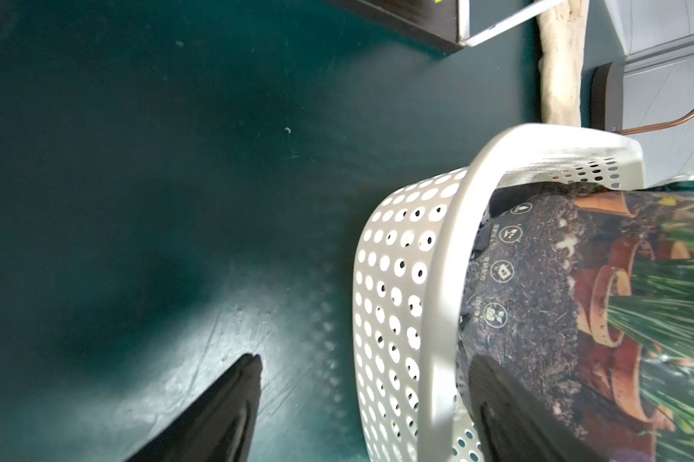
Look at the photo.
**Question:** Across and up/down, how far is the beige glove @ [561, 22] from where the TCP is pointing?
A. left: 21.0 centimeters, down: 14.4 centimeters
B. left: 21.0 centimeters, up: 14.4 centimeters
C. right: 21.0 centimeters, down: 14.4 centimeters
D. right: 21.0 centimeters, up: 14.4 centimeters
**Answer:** D

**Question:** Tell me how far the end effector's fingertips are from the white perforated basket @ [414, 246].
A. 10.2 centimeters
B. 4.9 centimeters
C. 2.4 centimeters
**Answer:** B

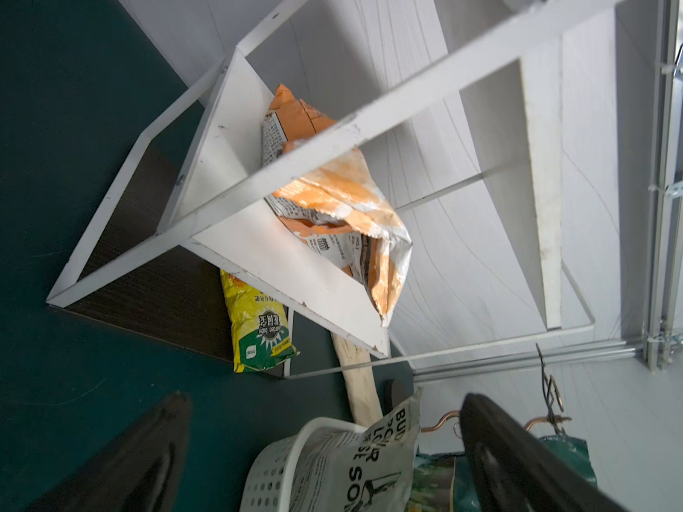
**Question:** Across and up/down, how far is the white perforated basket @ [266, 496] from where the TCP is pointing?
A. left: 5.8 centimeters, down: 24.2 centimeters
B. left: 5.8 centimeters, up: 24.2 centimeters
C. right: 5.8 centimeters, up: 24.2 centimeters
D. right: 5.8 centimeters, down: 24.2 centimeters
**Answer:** A

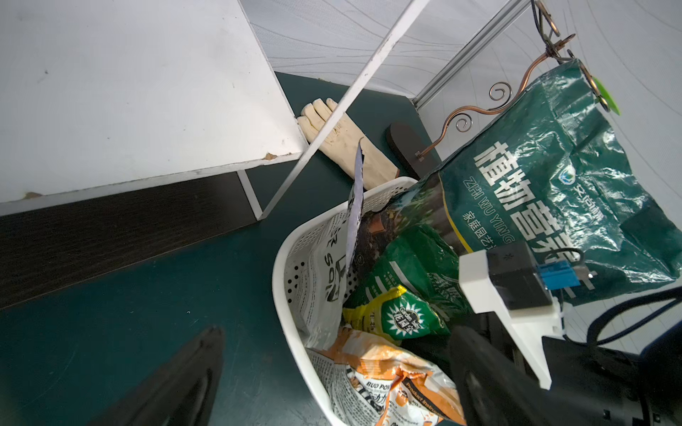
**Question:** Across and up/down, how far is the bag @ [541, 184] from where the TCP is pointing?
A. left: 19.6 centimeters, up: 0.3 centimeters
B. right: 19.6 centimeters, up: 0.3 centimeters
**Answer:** B

